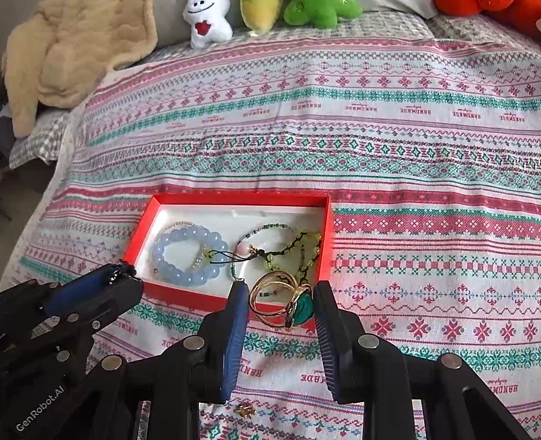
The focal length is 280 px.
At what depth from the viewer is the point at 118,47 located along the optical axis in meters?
0.648

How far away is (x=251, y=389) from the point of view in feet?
0.618

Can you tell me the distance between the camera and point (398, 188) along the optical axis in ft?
0.817

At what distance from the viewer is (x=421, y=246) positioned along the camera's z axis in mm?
219

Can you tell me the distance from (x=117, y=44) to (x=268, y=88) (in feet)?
2.152

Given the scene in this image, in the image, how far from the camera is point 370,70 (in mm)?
332

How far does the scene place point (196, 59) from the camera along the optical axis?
0.455 m

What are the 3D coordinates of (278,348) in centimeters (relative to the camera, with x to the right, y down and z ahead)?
(0.5, 10.4, 20.7)

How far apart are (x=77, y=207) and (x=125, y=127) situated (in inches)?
7.75

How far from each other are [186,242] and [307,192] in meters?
0.128

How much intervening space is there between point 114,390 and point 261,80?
424 millimetres

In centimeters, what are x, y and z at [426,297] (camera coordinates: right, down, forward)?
(12.6, 6.3, 19.4)

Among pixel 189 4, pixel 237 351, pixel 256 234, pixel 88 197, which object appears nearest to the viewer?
pixel 237 351

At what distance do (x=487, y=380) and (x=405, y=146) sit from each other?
0.253 m

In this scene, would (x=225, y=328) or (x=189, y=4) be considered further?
(x=189, y=4)

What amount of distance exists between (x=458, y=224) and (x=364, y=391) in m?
0.212

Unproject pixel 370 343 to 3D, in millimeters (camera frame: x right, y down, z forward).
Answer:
(30, 37, 74)

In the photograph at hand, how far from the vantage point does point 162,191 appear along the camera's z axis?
0.331 meters

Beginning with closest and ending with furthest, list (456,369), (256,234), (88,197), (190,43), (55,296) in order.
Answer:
(456,369) < (55,296) < (256,234) < (88,197) < (190,43)

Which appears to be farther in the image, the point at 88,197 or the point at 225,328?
the point at 88,197

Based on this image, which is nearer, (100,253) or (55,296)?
(55,296)

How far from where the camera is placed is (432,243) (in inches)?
8.52

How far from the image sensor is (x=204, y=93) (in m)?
0.422
